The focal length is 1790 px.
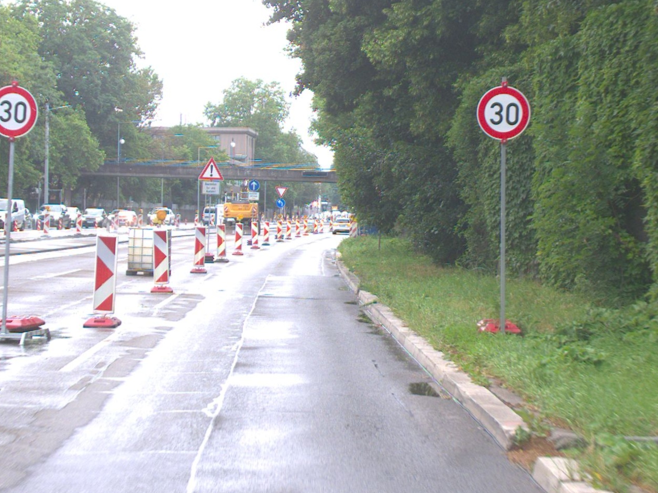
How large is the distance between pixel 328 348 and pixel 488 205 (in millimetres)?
16330

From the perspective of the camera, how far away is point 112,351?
65.1ft

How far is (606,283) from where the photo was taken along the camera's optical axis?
24718 mm

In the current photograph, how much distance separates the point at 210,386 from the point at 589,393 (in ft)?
12.2

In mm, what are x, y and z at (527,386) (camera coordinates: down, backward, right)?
(1137, -14695, 1627)

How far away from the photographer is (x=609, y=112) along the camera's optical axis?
86.0ft

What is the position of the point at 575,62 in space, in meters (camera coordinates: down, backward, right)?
(-3.08, -30.28, 4.15)

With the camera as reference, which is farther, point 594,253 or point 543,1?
point 543,1

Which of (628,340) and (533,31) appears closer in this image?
(628,340)

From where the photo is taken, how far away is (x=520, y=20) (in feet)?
122

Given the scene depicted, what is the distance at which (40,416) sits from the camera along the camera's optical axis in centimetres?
1348

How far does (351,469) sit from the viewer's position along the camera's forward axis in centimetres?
1105

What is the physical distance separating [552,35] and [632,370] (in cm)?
1690

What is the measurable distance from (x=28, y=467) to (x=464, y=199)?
33117 mm

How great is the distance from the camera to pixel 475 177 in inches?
1683

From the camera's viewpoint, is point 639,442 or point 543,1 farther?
point 543,1

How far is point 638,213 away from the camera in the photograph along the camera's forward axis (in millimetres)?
25129

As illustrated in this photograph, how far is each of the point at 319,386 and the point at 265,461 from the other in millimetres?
5086

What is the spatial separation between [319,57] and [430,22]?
6.65 m

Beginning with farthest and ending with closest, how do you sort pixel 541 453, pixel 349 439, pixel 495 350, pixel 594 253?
pixel 594 253 → pixel 495 350 → pixel 349 439 → pixel 541 453

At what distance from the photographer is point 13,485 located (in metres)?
9.98

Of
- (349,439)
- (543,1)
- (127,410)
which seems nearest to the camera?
(349,439)

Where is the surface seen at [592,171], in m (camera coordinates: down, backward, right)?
(-1.02, -24.42, 3.57)
